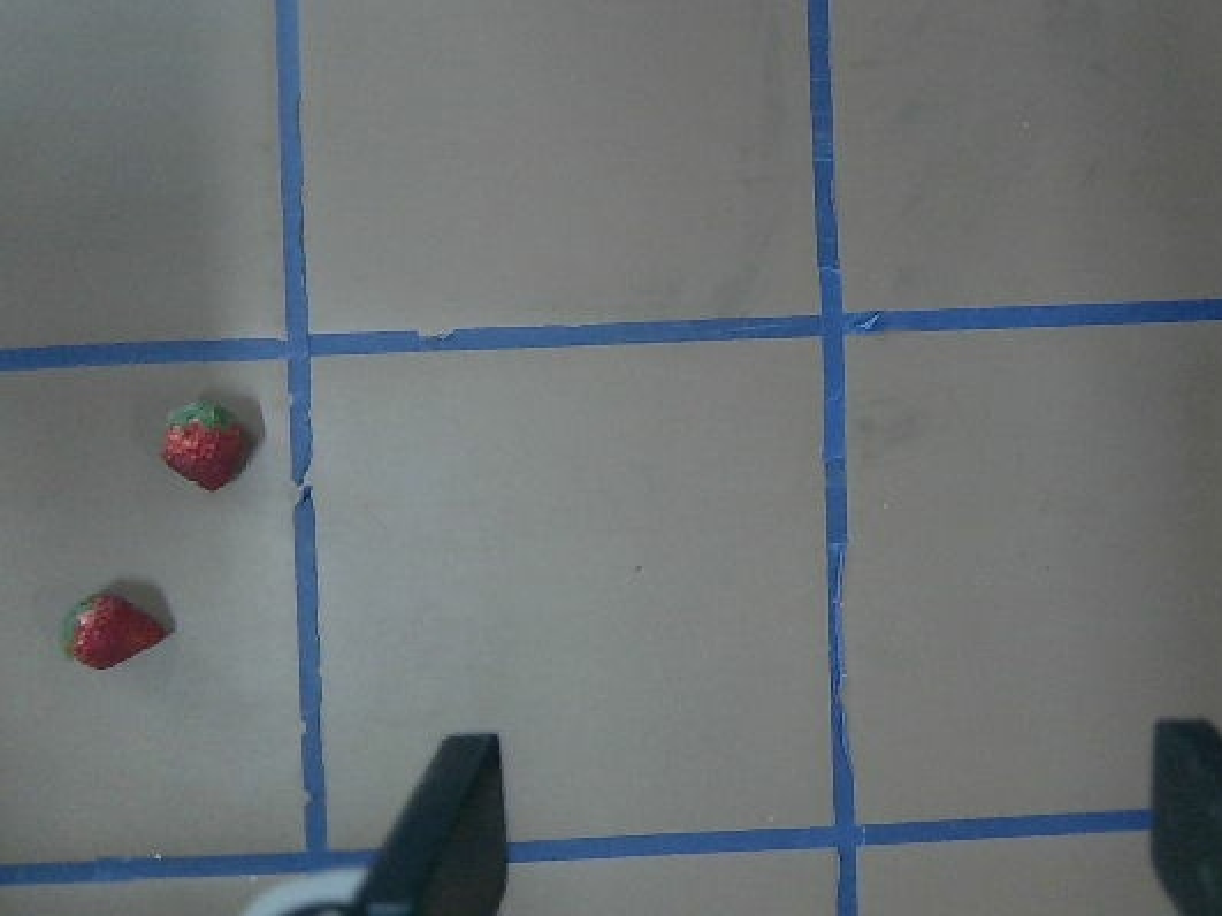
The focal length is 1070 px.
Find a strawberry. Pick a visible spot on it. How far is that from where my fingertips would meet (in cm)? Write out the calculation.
Where the fingertips would meet: at (820, 751), depth ≈ 16.0 cm
Strawberry: at (109, 629), depth ≈ 46.1 cm
Forward = object depth − fingertip depth = 46.1 − 16.0 = 30.1 cm
Right of the fingertips ≈ -28.5 cm
Down from the fingertips ≈ 5.6 cm
Straight-line distance = √(forward² + right² + down²) = √(30.1² + (-28.5)² + 5.6²) = 41.8 cm
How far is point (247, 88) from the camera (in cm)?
48.0
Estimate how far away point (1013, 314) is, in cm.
49.3
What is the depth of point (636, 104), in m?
0.485
